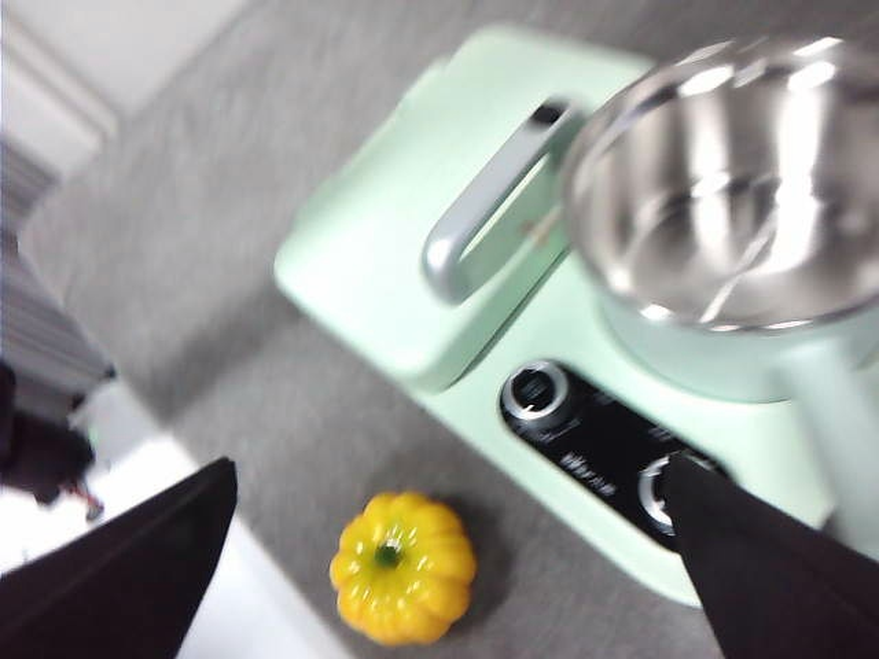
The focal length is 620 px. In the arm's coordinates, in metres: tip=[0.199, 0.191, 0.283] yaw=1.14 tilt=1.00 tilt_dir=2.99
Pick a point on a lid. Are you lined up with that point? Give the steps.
Lid: pixel (349, 260)
Spot straight below the gripper: (642, 633)
Error right in the picture ≈ -0.134 m
Error up in the picture ≈ 0.208 m
Picture right, in the arm's axes = (cos(yaw), sin(yaw)) = (cos(1.14), sin(1.14)) = (0.418, 0.909)
Picture up, in the arm's axes = (-sin(yaw), cos(yaw)) = (-0.909, 0.418)
Move = error right × picture right + error up × picture up = -0.134 × (0.418, 0.909) + 0.208 × (-0.909, 0.418) = (-0.245, -0.035) m
Goal = tip + move = (0.199, 0.191) + (-0.245, -0.035) = (-0.046, 0.156) m
Length of the move = √((-0.245)² + (-0.035)²) = 0.247 m
Lined up (within 0.02 m)? 0.247 ≥ 0.02, so no
